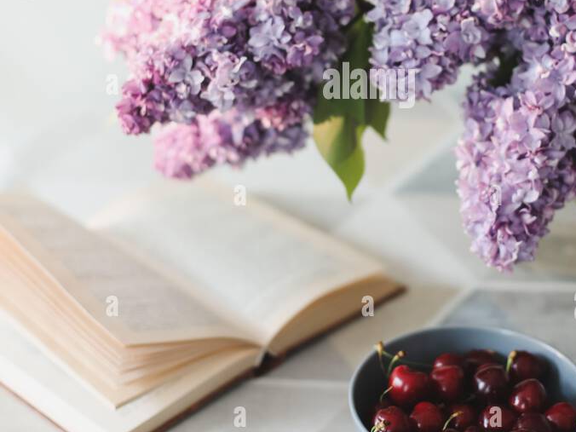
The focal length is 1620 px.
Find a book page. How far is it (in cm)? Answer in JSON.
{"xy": [233, 252], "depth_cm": 102.3}
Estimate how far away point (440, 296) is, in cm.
102.6
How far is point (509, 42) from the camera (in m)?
0.855
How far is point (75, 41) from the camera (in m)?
1.267
